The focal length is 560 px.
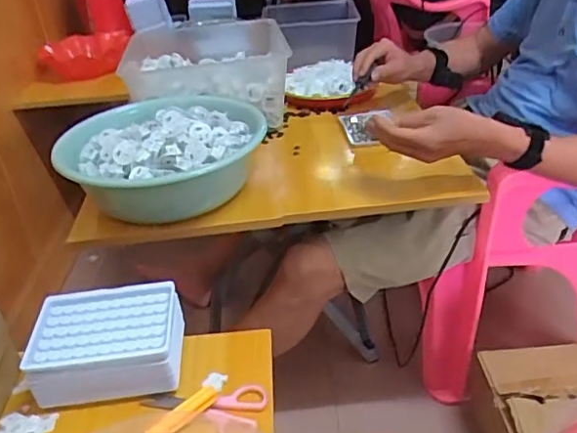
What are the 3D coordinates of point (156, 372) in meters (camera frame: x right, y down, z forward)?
(-0.120, 0.142, 0.510)

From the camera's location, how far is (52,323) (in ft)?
1.785

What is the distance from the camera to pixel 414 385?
3.964ft

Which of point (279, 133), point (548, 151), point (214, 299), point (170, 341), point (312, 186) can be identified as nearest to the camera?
point (170, 341)

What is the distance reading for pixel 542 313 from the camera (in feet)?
4.646

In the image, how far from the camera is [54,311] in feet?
1.822

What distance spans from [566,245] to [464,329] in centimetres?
23.8

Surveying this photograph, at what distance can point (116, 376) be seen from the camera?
51.0 cm

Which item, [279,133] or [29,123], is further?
[29,123]

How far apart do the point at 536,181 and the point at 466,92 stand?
1.265 feet

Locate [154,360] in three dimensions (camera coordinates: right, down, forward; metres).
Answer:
(-0.120, 0.129, 0.504)

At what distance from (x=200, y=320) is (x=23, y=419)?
2.748 feet

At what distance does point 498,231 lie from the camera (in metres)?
0.924

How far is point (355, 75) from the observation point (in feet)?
3.282

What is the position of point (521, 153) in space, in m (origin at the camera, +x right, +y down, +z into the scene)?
(0.320, -0.086, 0.770)

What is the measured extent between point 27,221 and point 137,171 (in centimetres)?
64.5

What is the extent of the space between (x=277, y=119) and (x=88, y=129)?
338 mm

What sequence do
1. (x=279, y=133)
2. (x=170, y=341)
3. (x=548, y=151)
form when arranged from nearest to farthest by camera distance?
(x=170, y=341) → (x=548, y=151) → (x=279, y=133)

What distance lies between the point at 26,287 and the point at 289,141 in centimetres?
70.5

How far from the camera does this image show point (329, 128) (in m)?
1.007

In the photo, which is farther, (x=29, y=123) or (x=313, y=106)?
(x=29, y=123)

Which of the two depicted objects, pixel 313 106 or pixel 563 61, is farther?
pixel 313 106

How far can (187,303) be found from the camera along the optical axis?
4.484 ft
